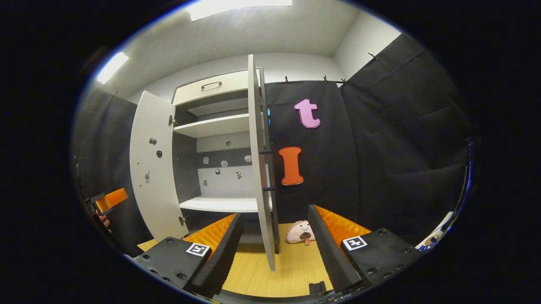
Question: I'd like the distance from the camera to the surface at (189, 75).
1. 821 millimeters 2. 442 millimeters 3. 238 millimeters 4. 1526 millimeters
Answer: 4.

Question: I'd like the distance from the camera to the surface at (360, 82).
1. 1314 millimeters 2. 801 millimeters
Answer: 2.

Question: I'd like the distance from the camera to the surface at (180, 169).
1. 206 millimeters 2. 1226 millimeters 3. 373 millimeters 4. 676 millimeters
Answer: 4.

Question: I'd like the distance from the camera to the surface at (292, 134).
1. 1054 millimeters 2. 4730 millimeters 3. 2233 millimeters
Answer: 1.

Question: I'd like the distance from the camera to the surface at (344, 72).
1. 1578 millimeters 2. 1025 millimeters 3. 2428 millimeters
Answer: 1.

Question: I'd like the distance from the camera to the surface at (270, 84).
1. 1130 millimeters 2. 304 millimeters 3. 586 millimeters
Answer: 1.

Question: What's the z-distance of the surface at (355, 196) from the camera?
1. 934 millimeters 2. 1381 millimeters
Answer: 1.

